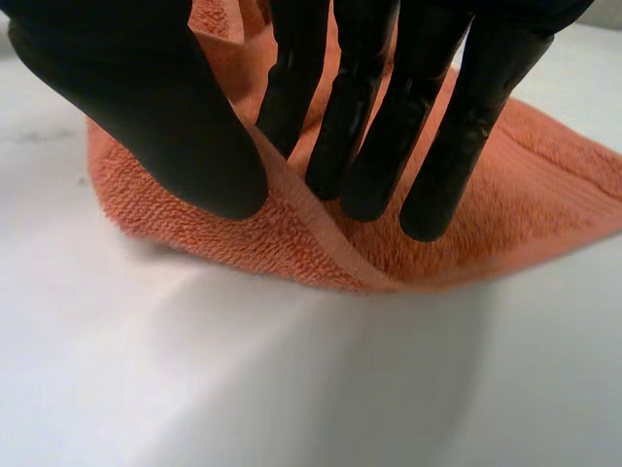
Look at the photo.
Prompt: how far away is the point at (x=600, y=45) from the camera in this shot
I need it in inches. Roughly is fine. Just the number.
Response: 18

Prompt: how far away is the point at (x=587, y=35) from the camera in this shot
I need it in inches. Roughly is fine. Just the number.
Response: 19

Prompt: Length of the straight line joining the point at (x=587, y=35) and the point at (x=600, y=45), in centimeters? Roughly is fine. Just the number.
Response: 6

